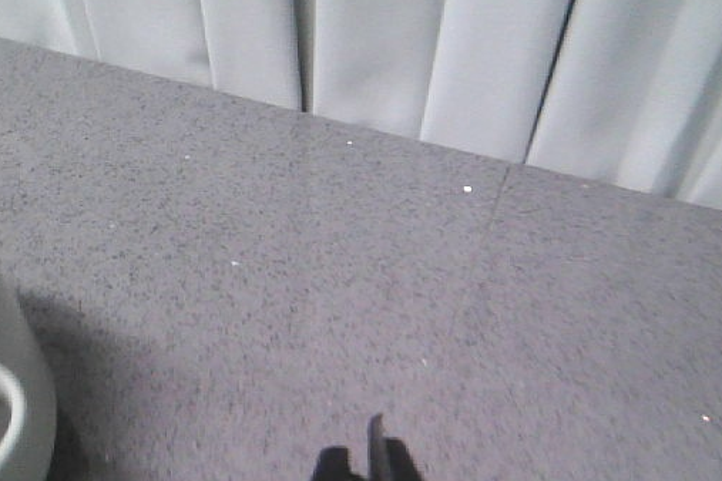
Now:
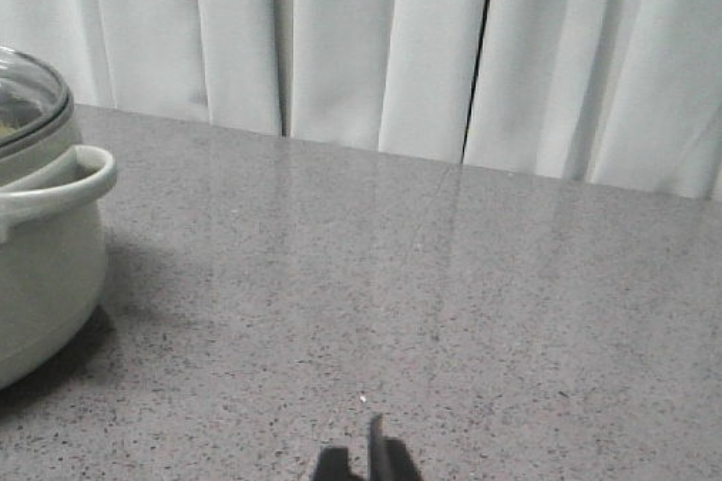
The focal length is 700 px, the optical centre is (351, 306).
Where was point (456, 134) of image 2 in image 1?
[521, 130]
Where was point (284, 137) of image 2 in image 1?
[304, 113]
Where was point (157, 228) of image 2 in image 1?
[137, 298]
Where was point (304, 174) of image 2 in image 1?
[324, 189]
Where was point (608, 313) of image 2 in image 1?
[701, 473]
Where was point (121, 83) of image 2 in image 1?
[104, 31]
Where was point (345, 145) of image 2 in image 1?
[379, 131]
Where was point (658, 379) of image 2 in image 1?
out of view
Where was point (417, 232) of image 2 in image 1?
[462, 305]
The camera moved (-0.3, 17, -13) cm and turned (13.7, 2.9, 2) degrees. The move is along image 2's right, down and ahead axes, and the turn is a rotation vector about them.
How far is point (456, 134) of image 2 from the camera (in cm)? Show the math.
Same point in image 1: (521, 130)
Lens distortion: small
With the camera's turn undone = (521, 130) rotated by (-13.7, -2.9, -2) degrees = (476, 297)
Shift in y = 297 − 134 = 163 px
Pixels from centre = 297 − 306 = -9 px
Depth = (focal length × move down − pixels from centre × move ahead) / shift = (700 × 17 − (-9) × (-13)) / 163 = (11900 − 117) / 163 = 11783 / 163 = 72.3 cm
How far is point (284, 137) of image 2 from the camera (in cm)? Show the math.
Same point in image 1: (304, 113)
Lens distortion: small
With the camera's turn undone = (304, 113) rotated by (-13.7, -2.9, -2) degrees = (267, 287)
Shift in y = 287 − 137 = 150 px
Pixels from centre = 287 − 306 = -19 px
Depth = (focal length × move down − pixels from centre × move ahead) / shift = (700 × 17 − (-19) × (-13)) / 150 = (11900 − 247) / 150 = 11653 / 150 = 77.7 cm
